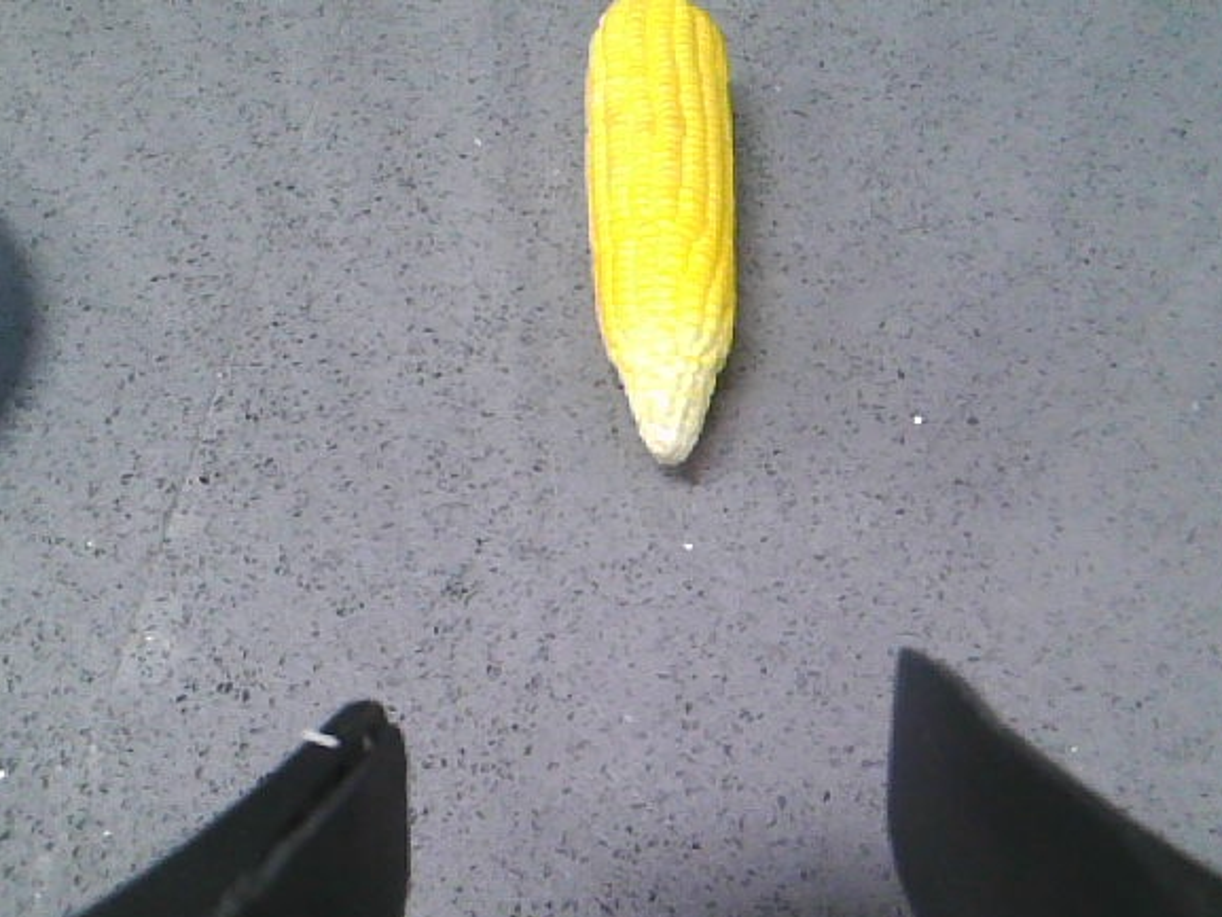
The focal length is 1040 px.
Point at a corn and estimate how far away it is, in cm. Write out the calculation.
Pixel: (657, 94)
Opposite edges: (591, 232), (733, 232)
Size in pixels = 733 − 591 = 142 px
Physical size ≈ 4.4 cm
Depth = focal length × physical size ÷ size in pixels = 1040 × 4.4 ÷ 142 = 32.2 cm
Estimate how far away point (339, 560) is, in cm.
29.6
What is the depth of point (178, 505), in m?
0.303
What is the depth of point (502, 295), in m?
0.352
